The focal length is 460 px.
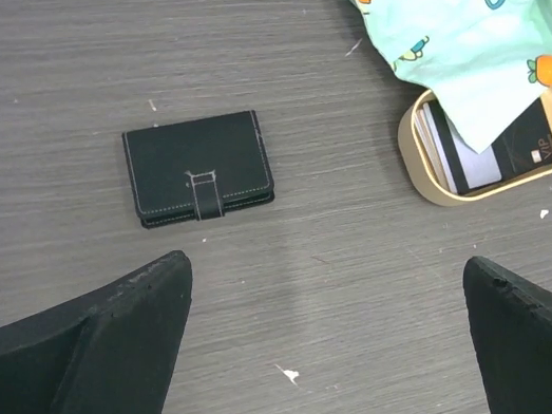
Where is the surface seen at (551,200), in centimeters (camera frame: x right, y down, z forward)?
(26.8, -0.7, 41.2)

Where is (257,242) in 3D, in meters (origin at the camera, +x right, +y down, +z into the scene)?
(-0.014, 0.029, 0.379)

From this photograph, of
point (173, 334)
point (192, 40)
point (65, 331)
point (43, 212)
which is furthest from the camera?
point (192, 40)

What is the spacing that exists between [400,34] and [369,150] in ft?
0.384

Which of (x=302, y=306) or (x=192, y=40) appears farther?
(x=192, y=40)

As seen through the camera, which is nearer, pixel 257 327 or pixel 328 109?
pixel 257 327

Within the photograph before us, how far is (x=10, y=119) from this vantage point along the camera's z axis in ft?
1.234

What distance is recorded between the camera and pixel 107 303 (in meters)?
0.102

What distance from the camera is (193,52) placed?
1.312 ft

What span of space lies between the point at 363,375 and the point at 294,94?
24.6cm

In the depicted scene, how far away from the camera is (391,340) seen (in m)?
0.376

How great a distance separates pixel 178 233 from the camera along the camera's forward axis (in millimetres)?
374

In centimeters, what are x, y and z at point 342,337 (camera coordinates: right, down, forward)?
(5.6, 10.8, 37.3)

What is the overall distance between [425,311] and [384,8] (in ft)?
0.921

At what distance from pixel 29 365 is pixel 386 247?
0.342m

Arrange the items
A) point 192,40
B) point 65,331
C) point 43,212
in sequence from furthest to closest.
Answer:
point 192,40, point 43,212, point 65,331

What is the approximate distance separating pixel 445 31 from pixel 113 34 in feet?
0.985

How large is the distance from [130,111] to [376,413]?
0.317 m

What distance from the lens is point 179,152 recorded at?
363mm

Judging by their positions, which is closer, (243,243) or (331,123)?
(243,243)

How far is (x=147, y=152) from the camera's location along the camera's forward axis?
361 millimetres

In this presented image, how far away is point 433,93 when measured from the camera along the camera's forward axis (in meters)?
0.370

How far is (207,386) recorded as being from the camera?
0.358 metres
